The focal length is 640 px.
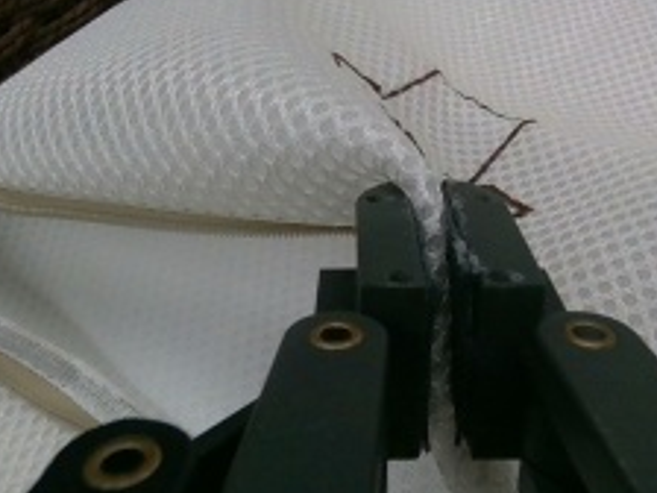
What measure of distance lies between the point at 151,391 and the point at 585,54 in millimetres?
165

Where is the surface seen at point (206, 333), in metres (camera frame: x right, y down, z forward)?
(-0.030, 0.022, 0.165)

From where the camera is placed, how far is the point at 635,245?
0.139m

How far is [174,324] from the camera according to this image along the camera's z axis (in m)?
0.168

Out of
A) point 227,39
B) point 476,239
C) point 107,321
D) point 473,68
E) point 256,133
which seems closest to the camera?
point 476,239

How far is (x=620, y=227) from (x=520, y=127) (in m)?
0.049

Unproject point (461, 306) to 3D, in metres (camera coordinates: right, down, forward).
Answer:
(0.018, 0.008, 0.086)

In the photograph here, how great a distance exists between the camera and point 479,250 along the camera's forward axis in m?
0.087

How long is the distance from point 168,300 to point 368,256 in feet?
0.315

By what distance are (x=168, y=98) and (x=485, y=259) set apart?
85 mm

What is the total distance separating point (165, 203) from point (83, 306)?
48 mm

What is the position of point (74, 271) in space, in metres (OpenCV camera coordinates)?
(-0.068, 0.007, 0.180)

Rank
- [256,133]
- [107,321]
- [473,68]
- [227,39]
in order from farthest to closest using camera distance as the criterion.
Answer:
[473,68]
[107,321]
[227,39]
[256,133]

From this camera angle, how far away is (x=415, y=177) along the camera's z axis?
114 mm

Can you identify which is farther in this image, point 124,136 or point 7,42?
point 7,42

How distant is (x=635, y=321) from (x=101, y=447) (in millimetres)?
101

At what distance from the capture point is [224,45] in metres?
0.151

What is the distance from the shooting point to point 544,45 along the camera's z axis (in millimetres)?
206

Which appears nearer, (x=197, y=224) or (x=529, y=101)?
(x=197, y=224)

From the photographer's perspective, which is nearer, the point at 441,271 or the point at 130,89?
the point at 441,271

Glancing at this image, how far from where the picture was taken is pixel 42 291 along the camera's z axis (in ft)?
0.594

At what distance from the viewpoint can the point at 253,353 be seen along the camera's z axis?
155 mm

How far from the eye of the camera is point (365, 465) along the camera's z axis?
5.7 centimetres
